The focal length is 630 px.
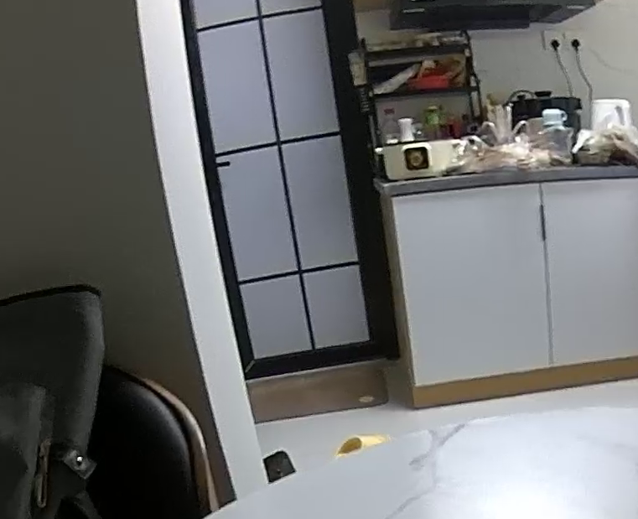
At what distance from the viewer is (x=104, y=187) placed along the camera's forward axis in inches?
29.16

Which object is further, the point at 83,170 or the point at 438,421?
the point at 438,421

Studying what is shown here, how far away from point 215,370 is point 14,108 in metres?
0.461

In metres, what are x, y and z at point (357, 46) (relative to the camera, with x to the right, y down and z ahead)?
(0.131, -0.853, 2.362)

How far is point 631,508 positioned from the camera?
293 millimetres

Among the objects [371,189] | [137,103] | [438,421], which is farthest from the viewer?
[371,189]

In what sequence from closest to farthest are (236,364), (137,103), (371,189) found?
(137,103)
(236,364)
(371,189)

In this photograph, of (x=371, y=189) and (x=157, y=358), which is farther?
(x=371, y=189)

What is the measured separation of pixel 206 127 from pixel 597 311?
164.5 centimetres

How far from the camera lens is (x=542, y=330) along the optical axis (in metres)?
2.034

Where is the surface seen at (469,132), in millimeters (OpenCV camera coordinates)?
(546, -492, 2262)

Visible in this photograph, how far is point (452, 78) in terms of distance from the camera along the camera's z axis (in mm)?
2294

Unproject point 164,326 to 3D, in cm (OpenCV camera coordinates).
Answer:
(-19.6, 7.9, 76.9)

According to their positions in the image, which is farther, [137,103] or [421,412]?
[421,412]

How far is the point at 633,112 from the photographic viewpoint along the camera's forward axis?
2.348 meters

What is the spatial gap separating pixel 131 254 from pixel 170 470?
27.6 centimetres

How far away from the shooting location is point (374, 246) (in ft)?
8.172

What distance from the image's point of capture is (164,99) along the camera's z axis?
0.795 m

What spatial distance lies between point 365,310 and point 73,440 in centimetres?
205.8

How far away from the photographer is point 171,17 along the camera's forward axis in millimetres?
897

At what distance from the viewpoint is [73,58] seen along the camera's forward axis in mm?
715

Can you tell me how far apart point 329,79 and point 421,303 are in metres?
1.018

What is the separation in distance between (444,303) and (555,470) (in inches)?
66.84
